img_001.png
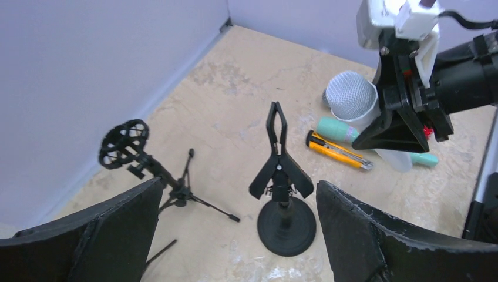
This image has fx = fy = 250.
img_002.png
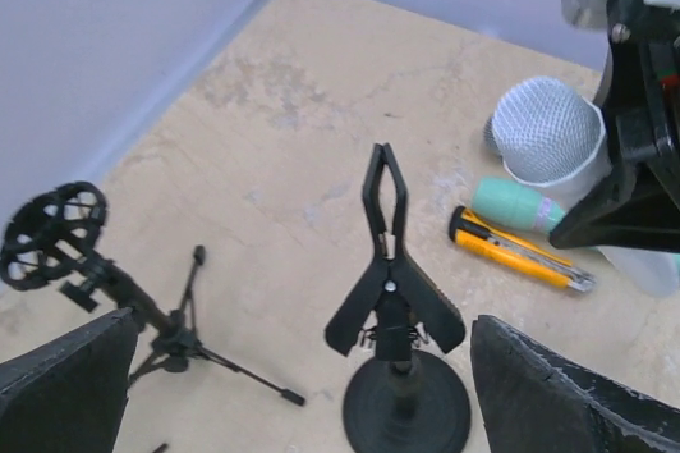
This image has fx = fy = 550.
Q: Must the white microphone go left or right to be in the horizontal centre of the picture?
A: left
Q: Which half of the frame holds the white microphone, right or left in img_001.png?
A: right
